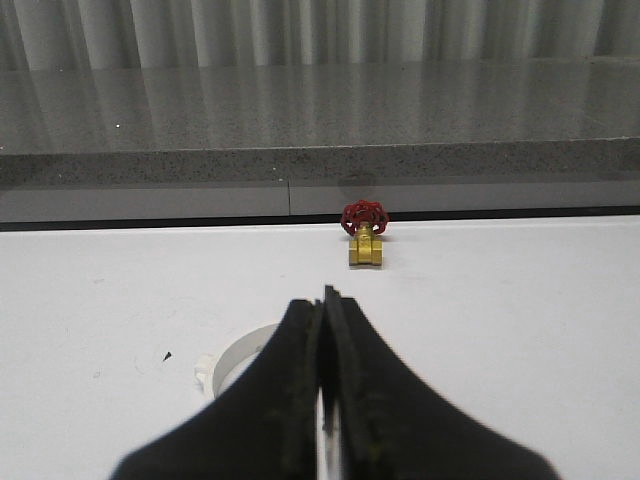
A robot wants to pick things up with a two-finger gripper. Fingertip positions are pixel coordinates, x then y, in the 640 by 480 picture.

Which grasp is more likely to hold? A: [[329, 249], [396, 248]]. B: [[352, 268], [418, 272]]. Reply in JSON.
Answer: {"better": "A", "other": "misses"}

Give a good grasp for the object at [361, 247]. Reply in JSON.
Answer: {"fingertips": [[344, 236], [385, 237]]}

